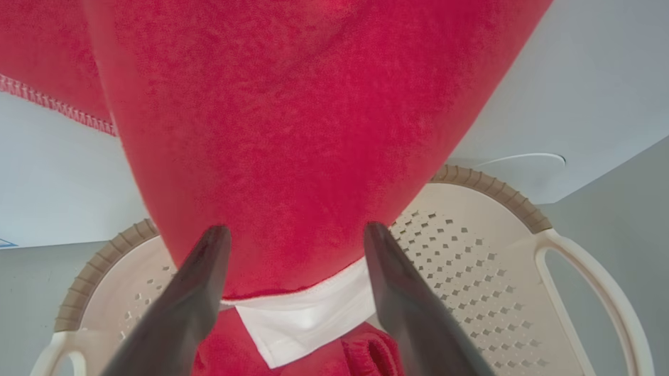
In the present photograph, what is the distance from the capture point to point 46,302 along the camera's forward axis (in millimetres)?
276

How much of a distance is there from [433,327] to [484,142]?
0.170 metres

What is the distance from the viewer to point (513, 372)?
22.4cm

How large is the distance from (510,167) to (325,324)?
17.0cm

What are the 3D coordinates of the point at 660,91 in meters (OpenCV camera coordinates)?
(0.173, -0.051, 0.193)

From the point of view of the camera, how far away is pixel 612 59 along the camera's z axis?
16.1 centimetres

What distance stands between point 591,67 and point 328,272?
0.506ft

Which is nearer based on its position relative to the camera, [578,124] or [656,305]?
[578,124]

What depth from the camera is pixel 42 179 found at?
18.2 centimetres

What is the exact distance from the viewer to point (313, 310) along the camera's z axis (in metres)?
0.191

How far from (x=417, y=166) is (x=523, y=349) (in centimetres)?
14.9

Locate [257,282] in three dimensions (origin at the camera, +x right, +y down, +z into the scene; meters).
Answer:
(-0.037, 0.045, 0.166)

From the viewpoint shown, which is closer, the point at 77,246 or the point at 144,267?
the point at 144,267

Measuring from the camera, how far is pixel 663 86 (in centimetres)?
18.9

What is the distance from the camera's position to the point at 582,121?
21.1 centimetres

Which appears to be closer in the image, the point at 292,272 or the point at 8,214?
the point at 292,272

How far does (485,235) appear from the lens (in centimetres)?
22.2
